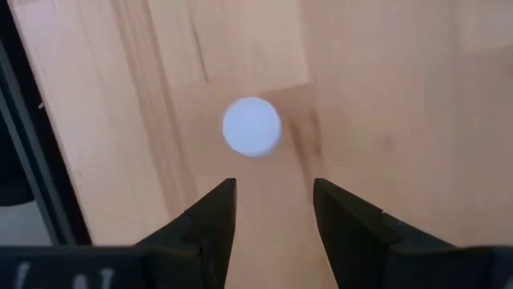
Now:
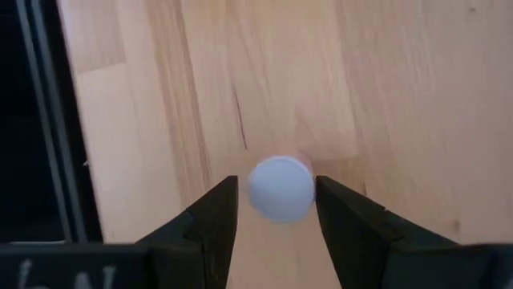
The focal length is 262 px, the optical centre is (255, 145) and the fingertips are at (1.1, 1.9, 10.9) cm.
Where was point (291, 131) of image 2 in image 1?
[249, 62]
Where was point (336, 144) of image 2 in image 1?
[289, 73]
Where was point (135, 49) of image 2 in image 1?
out of view
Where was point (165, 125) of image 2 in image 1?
[125, 62]
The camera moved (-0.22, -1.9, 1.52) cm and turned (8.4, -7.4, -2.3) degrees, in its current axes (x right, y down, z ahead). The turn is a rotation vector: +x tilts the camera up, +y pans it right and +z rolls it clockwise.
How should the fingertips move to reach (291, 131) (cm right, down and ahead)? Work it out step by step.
Same point in image 1: (249, 62)
Lens distortion: small
With the camera's turn undone = (249, 62) rotated by (-8.4, 7.4, 2.3) degrees = (285, 103)
Shift in y = 103 - 131 = -28 px
Pixels from centre = 103 - 145 = -42 px
Depth = (focal length × move down - pixels from centre × move ahead) / shift = (262 × (-1.9) - (-42) × 1.52) / (-28) = (-497.8 - (-63.84)) / (-28) = -433.96 / (-28) = 15.5 cm
Right of the camera = (x - centre x) × depth / focal length = (291 - 255) × 15.5 / 262 = 2.1 cm
Down from the camera = (y - centre y) × depth / focal length = (131 - 145) × 15.5 / 262 = -0.8 cm
From the fingertips = (right, down, depth) - fingertips = (2.1, -0.8, 15.5) - (1.1, 1.9, 10.9) = (1.0, -2.7, 4.6) cm
Between the fingers? no
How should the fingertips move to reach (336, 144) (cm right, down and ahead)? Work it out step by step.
Same point in image 1: (289, 73)
Lens distortion: small
With the camera's turn undone = (289, 73) rotated by (-8.4, 7.4, 2.3) degrees = (325, 114)
Shift in y = 114 - 144 = -30 px
Pixels from centre = 114 - 145 = -31 px
Depth = (focal length × move down - pixels from centre × move ahead) / shift = (262 × (-1.9) - (-31) × 1.52) / (-30) = (-497.8 - (-47.12)) / (-30) = -450.68 / (-30) = 15.0 cm
Right of the camera = (x - centre x) × depth / focal length = (336 - 255) × 15.0 / 262 = 4.6 cm
Down from the camera = (y - centre y) × depth / focal length = (144 - 145) × 15.0 / 262 = -0.1 cm
From the fingertips = (right, down, depth) - fingertips = (4.6, -0.1, 15.0) - (1.1, 1.9, 10.9) = (3.5, -2.0, 4.1) cm
Between the fingers? no
